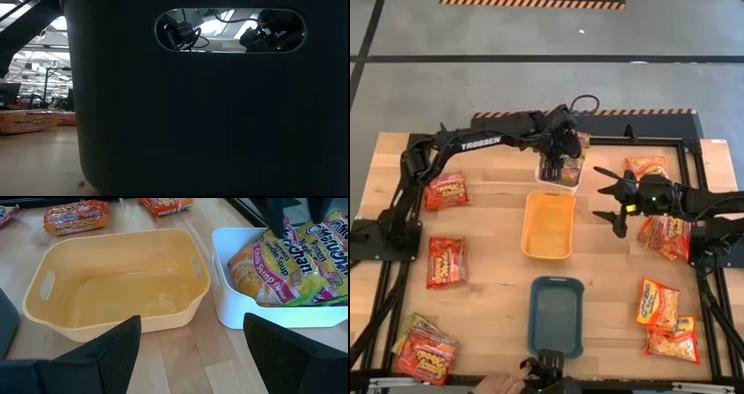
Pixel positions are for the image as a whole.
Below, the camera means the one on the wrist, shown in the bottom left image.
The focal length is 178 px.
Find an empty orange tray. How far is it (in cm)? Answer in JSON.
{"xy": [120, 291], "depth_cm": 29.5}
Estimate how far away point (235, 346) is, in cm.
23.8
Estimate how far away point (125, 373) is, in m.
0.083
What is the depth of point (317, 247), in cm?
22.0
